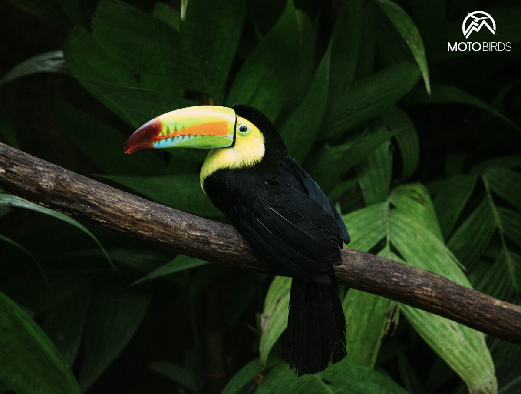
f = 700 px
Input: What's the depth of the toucan at (268, 214) in this frame?
(A) 169.1 centimetres
(B) 92.9 centimetres
Output: (B) 92.9 centimetres
Input: Can you estimate how far the surface at (187, 201) is from the toucan at (268, 214)?
(A) 14.5 centimetres
(B) 148.9 centimetres
(C) 68.5 centimetres
(D) 31.6 centimetres
Output: (D) 31.6 centimetres
Input: Compute the depth of the surface at (59, 243) in camera coordinates.
(A) 133.8 centimetres
(B) 261.3 centimetres
Output: (A) 133.8 centimetres
